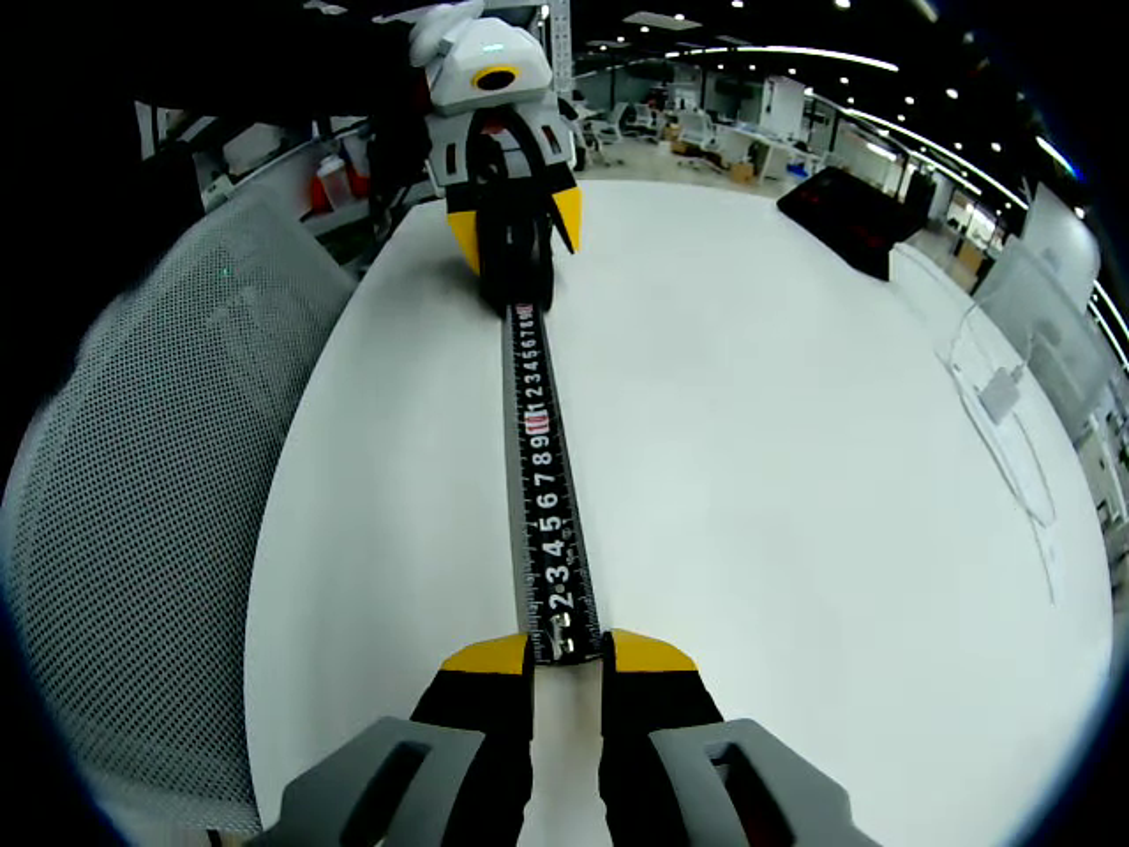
Do you know how wide the tape measure is, in metres? Reply in plain English.
Answer:
The span of the tape measure from edge to edge is 0.026 meters.
Quick one: depth of the tape measure, in metres? Reply in plain English.
Answer:
The z-distance from the camera to the tape measure is 0.116 meters.
